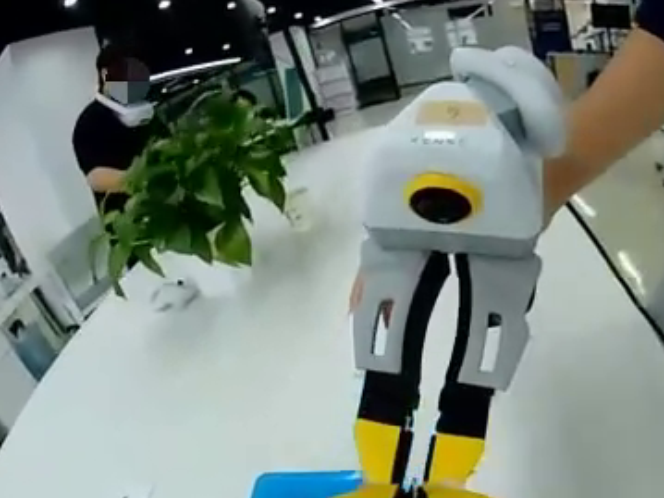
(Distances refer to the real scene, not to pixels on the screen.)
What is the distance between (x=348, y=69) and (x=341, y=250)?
249.80 inches

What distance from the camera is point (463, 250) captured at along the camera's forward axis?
0.167 metres

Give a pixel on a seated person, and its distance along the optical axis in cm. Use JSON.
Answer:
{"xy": [113, 123], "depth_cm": 126.5}

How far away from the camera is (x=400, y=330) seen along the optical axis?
0.554ft

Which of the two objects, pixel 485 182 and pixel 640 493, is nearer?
pixel 485 182

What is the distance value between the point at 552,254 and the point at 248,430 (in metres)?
0.450

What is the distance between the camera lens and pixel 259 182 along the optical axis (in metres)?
0.616

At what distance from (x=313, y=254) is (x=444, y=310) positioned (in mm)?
323

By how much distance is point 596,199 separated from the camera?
2019 millimetres

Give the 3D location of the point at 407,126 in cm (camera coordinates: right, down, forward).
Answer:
(2.5, -4.4, 13.1)

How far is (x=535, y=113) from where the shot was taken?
12.6 cm

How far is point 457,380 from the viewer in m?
0.148

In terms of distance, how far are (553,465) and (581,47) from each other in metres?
5.856

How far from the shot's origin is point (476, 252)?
0.541 ft

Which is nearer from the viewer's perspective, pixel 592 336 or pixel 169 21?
pixel 592 336

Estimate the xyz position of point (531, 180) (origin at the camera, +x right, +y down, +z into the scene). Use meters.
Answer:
(0.072, -0.028, 0.129)

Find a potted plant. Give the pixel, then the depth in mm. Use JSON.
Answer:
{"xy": [198, 204], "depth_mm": 578}

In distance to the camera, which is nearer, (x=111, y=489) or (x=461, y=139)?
(x=461, y=139)

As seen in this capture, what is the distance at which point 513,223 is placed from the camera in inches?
5.35
